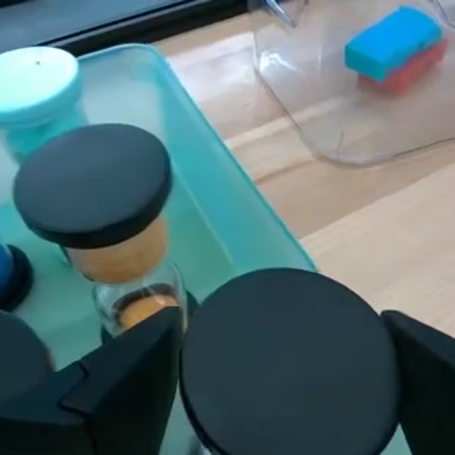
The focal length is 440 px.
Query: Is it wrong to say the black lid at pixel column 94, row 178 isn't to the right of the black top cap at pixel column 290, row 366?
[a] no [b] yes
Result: [a]
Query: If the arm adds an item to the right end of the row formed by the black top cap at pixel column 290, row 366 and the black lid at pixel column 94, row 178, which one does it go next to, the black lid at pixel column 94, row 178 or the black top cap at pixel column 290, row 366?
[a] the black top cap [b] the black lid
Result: [a]
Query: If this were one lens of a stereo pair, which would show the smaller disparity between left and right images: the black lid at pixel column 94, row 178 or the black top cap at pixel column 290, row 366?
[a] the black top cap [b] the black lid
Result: [b]
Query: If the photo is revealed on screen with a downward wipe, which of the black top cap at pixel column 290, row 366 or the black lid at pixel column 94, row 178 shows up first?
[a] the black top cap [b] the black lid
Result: [b]
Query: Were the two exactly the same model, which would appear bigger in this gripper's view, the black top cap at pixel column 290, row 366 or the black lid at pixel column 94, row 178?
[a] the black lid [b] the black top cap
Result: [b]
